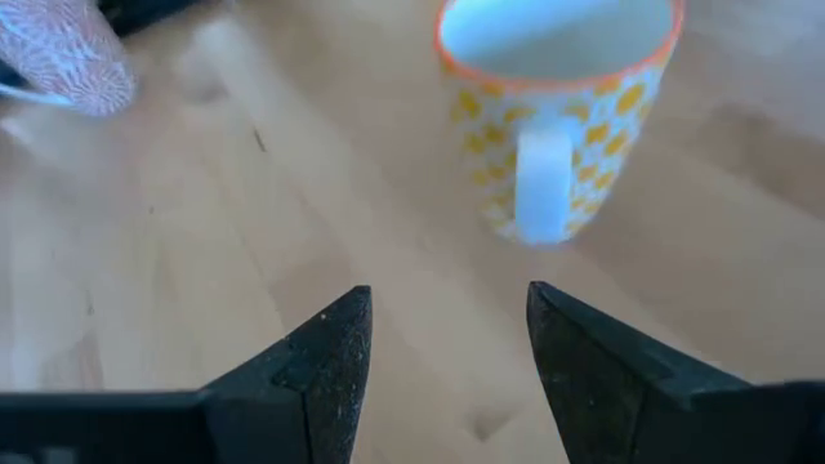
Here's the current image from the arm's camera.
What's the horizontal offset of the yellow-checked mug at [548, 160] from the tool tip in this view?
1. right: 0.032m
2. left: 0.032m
1
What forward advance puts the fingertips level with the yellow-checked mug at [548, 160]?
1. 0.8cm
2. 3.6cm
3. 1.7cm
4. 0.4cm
2
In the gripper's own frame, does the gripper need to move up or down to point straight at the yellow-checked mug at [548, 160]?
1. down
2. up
2
